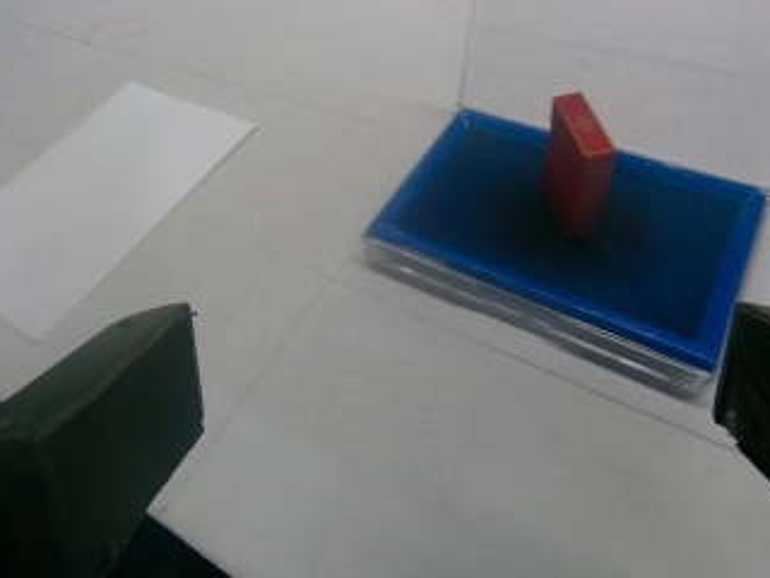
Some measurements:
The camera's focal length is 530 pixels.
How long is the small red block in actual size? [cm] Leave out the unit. 4.7
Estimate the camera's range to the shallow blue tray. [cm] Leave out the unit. 18.5
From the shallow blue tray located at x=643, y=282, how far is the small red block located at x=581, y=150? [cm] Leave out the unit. 5.4
